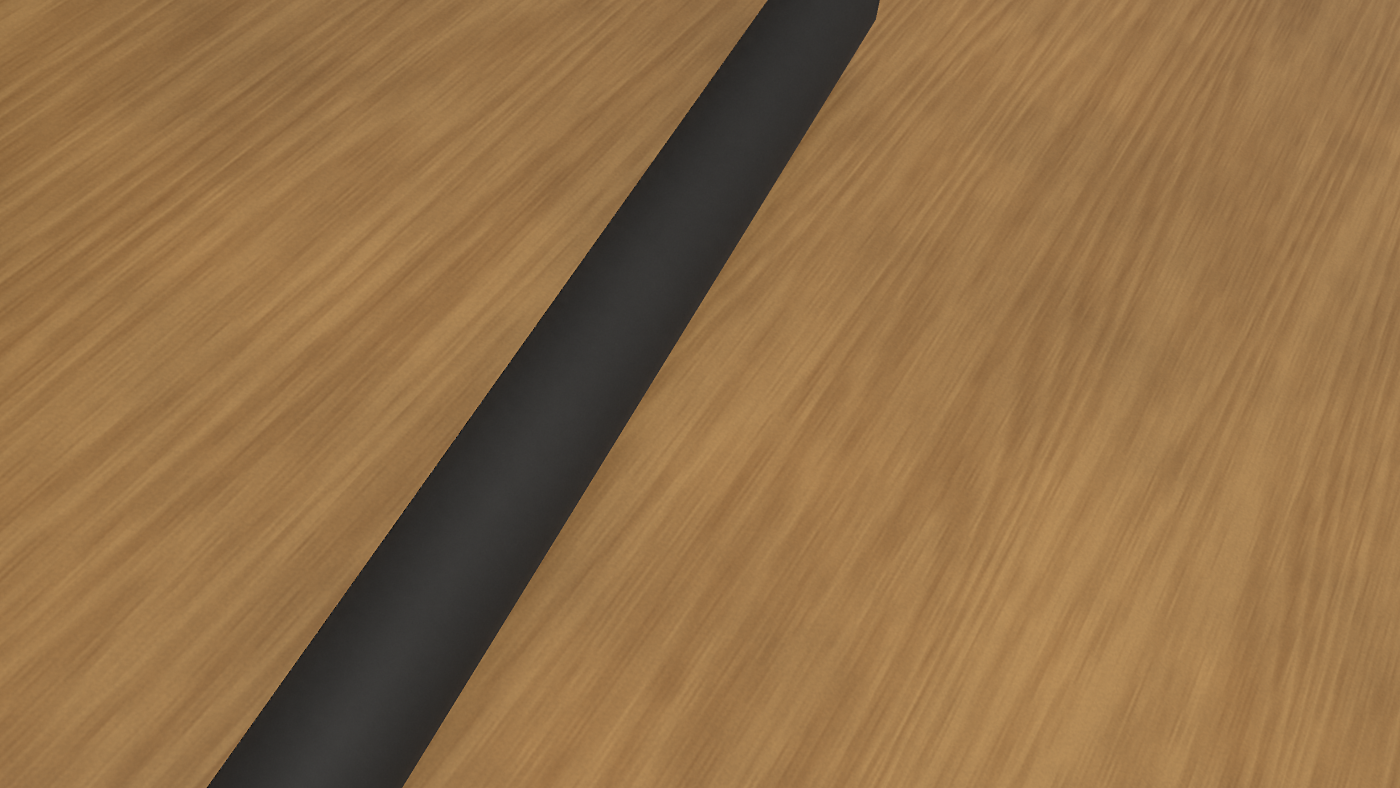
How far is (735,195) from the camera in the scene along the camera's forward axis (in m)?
0.395

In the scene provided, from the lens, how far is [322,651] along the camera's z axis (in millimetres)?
295

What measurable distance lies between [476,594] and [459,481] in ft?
0.074

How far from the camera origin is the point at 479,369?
0.372 meters

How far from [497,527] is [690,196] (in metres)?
0.098

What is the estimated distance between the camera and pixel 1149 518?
1.339 ft

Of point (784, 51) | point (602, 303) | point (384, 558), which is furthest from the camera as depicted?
point (784, 51)

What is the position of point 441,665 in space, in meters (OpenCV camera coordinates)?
(-0.041, 0.043, 0.300)

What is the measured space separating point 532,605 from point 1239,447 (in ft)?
0.594

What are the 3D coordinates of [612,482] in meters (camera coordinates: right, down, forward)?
(-0.017, 0.017, 0.365)

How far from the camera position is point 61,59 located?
0.388 metres

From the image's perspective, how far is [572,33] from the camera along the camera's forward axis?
0.449 m

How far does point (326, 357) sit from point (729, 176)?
3.66 inches

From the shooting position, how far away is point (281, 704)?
28.7 cm

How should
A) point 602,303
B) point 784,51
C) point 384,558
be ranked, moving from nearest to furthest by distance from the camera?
point 384,558 → point 602,303 → point 784,51

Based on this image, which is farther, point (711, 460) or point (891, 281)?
point (891, 281)

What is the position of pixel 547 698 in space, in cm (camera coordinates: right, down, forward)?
(-2.6, 5.3, 32.9)

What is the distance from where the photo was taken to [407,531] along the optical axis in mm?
314

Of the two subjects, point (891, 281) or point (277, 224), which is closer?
point (277, 224)

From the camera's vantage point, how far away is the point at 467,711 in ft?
1.056

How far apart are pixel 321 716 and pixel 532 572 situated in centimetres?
5.4

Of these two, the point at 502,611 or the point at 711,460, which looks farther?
the point at 711,460

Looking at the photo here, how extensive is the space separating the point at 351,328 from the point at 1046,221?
18.2 centimetres
